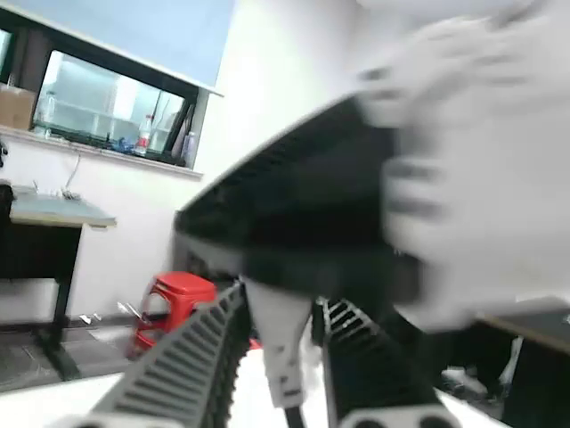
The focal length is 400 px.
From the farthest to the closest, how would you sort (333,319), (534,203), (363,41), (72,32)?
(363,41)
(72,32)
(333,319)
(534,203)

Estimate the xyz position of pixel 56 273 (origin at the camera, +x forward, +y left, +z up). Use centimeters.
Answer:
(165.9, 93.8, -23.8)

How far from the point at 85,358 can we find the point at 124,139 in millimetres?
1139

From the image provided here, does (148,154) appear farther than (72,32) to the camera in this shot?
Yes

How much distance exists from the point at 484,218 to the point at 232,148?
2.545 meters

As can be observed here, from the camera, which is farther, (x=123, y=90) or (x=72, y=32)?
(x=123, y=90)

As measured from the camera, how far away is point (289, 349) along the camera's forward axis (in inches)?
4.68

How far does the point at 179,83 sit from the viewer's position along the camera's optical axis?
2290 millimetres

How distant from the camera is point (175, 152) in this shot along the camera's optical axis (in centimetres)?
237.1

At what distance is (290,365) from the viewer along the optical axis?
0.395 ft

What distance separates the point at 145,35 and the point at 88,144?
62.1cm

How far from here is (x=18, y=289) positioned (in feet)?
6.132

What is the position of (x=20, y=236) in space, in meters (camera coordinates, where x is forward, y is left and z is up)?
(1.533, 1.003, -0.082)

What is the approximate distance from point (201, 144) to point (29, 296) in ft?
3.905

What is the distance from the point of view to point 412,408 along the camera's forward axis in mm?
75

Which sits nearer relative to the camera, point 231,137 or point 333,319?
point 333,319

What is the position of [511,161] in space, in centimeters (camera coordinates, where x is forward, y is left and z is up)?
(8.3, -4.7, 1.1)

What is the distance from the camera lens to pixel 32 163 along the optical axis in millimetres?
1886

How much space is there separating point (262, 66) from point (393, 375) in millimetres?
2704

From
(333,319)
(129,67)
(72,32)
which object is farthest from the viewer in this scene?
(129,67)

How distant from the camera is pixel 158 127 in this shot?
2.288 meters

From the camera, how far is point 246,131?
2.606 m

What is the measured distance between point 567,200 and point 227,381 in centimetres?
8.2
